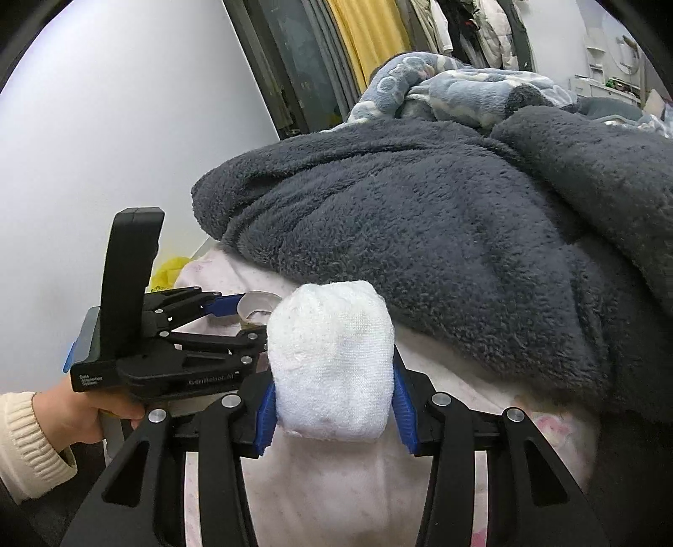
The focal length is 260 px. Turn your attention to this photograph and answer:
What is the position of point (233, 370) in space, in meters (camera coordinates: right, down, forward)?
(-0.057, 0.048, 0.131)

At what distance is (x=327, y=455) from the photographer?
0.421 ft

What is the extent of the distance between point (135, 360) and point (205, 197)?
0.884ft

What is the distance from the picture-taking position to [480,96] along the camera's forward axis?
0.268 meters

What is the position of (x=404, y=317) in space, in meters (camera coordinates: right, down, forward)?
(0.043, 0.021, 0.160)

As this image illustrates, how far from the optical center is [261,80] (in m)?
1.715

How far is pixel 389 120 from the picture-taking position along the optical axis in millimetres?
336

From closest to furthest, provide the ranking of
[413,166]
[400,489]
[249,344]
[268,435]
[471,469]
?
[471,469]
[268,435]
[400,489]
[249,344]
[413,166]

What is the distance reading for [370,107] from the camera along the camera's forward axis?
41.1 centimetres

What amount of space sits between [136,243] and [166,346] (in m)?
0.064

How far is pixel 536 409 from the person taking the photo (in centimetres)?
10.7

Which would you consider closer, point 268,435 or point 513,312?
point 268,435

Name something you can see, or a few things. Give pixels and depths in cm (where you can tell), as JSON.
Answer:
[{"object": "cardboard ring", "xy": [257, 303]}, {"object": "white sock", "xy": [332, 362], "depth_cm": 10.0}]

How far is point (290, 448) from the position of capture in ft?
0.444

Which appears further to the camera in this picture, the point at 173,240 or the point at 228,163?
the point at 173,240

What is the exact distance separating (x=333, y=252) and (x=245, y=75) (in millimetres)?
2331

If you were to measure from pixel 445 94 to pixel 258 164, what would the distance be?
1.082 ft

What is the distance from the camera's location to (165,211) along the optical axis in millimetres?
1106
